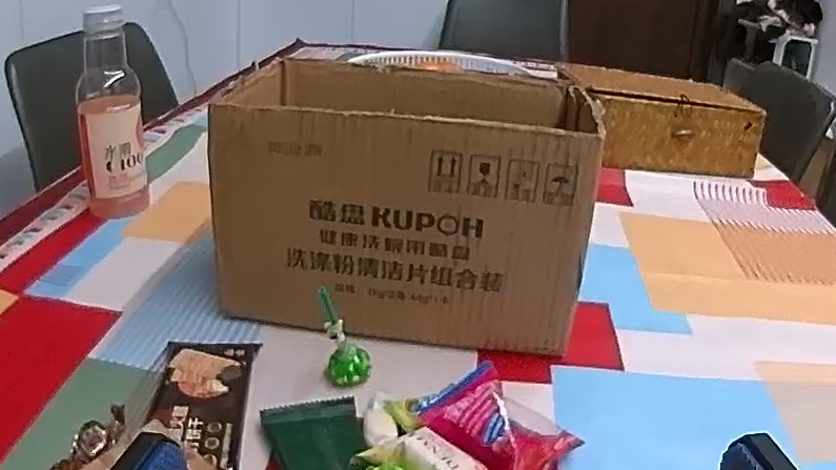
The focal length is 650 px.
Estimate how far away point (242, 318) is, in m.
0.431
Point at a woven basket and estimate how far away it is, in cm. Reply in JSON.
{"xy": [676, 131], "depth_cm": 75.8}
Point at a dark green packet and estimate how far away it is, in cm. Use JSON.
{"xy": [319, 463], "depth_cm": 30.7}
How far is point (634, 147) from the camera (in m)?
0.763
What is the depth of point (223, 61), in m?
2.102
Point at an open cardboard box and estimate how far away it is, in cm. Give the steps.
Position in the image: (408, 226)
Endpoints: (209, 177), (592, 220)
Size in pixels = √((592 − 209)² + (220 − 177)²) = 385 px
Physical size ≈ 23.2 cm
Distance from the camera = focal length × physical size ÷ size in pixels = 650 × 23.2 ÷ 385 = 39.2 cm
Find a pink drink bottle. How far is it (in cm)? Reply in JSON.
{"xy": [110, 121], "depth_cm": 51.9}
